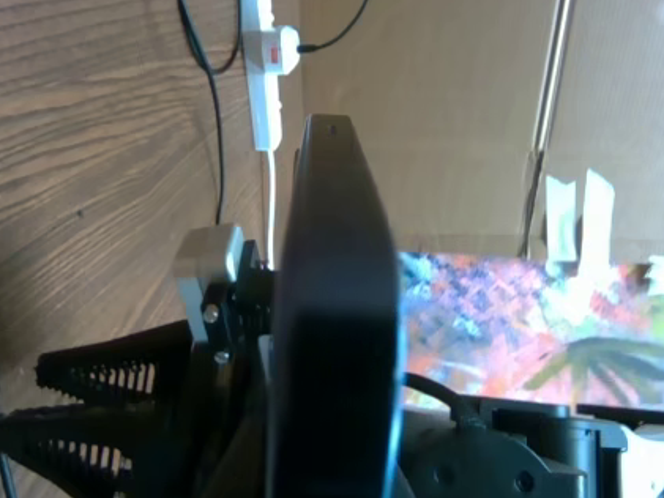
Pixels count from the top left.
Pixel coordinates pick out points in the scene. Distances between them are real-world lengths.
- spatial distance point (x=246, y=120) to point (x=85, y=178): 13.8 inches
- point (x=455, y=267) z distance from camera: 43.8 inches
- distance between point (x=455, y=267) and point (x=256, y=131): 23.6 inches
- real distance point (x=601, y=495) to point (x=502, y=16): 32.3 inches
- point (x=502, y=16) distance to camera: 35.3 inches
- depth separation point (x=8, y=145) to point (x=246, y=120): 15.5 inches
